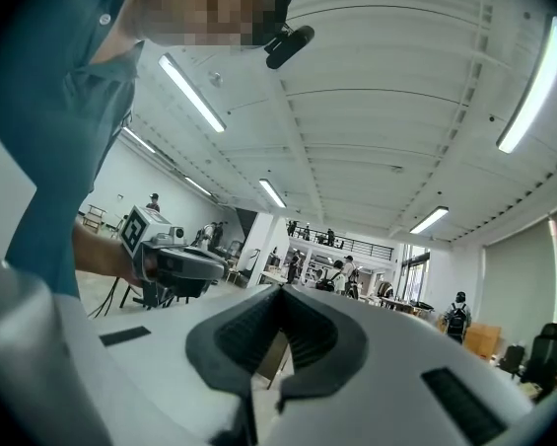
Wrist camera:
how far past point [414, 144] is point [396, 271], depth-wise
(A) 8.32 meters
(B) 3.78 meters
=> B
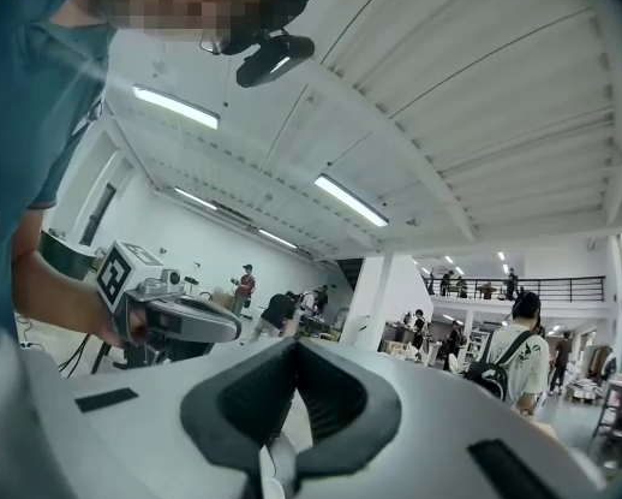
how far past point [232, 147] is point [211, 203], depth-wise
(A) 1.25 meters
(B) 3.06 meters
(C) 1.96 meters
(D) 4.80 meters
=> C
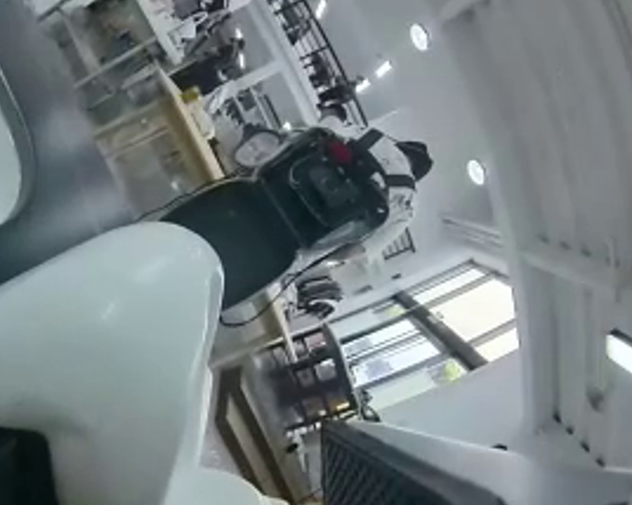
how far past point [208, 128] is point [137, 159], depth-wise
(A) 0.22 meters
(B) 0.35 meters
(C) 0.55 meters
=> C
